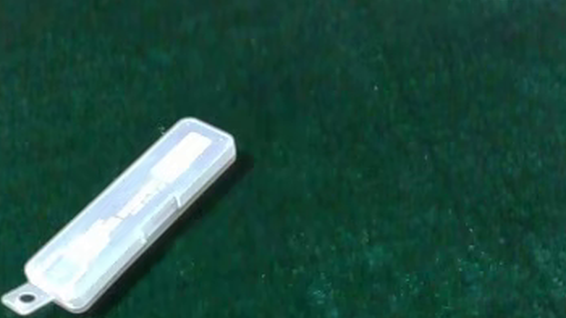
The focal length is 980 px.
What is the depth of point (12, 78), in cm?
58.4
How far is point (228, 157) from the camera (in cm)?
51.9
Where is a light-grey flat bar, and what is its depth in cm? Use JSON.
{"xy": [123, 217], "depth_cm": 48.6}
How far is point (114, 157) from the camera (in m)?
0.536
